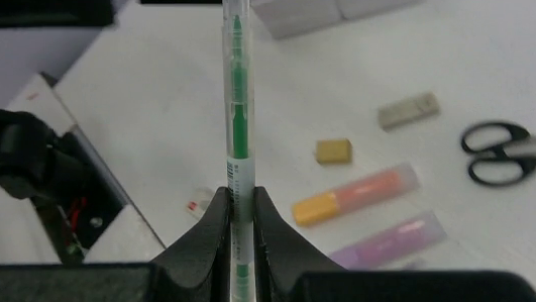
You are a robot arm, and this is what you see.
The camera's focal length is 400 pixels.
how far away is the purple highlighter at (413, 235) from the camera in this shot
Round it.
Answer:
13 inches
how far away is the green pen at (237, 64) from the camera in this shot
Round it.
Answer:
4 inches
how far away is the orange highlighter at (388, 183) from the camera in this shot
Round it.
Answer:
14 inches
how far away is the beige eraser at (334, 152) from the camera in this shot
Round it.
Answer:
15 inches
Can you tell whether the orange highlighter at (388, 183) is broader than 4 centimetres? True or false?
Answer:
false
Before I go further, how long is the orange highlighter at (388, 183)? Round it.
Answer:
5 inches
